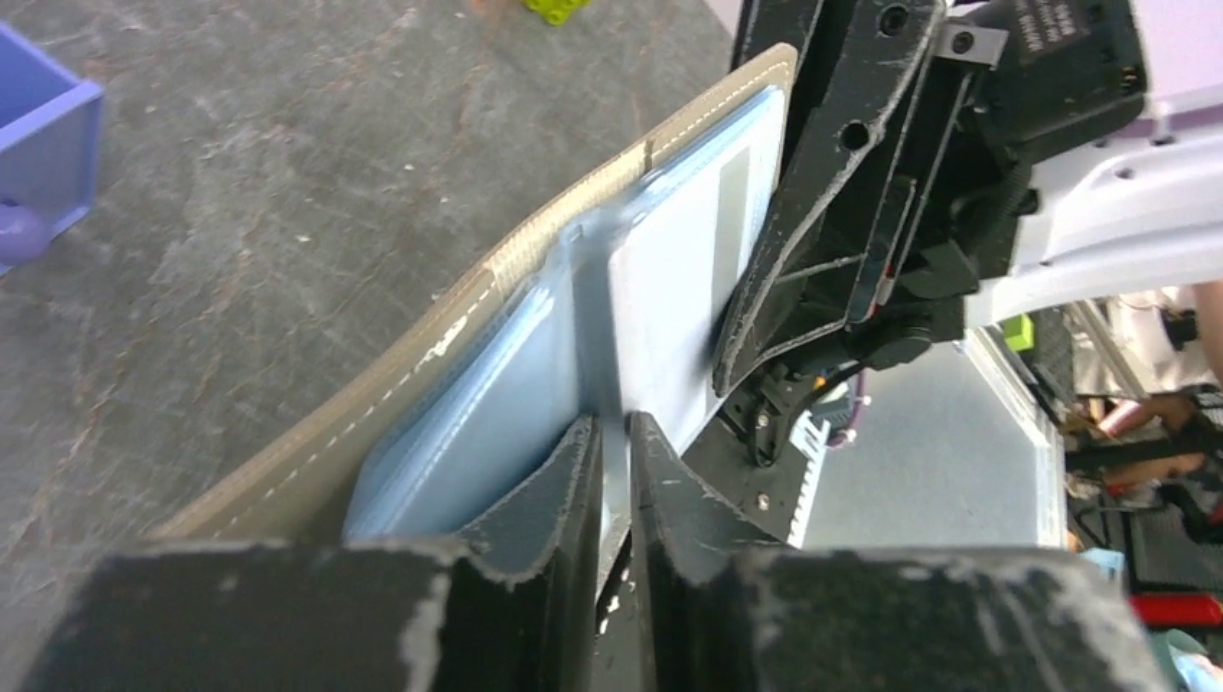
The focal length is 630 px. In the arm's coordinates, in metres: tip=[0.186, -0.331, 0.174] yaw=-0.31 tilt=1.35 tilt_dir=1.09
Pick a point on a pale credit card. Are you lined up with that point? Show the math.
Pale credit card: at (677, 289)
Spot straight below the gripper: (389, 512)
Gap right in the picture ≈ -0.004 m
Gap up in the picture ≈ 0.023 m
Picture right, in the arm's axes = (cos(yaw), sin(yaw)) = (cos(-0.31), sin(-0.31)) = (0.952, -0.305)
Picture up, in the arm's axes = (-sin(yaw), cos(yaw)) = (0.305, 0.952)
Move = gap right * picture right + gap up * picture up = -0.004 * (0.952, -0.305) + 0.023 * (0.305, 0.952) = (0.003, 0.023) m
Goal = tip + move = (0.186, -0.331) + (0.003, 0.023) = (0.189, -0.308) m
Distance to move = sqrt(0.003^2 + 0.023^2) = 0.023 m
Lined up (within 0.02 m)? 0.023 >= 0.02, so no
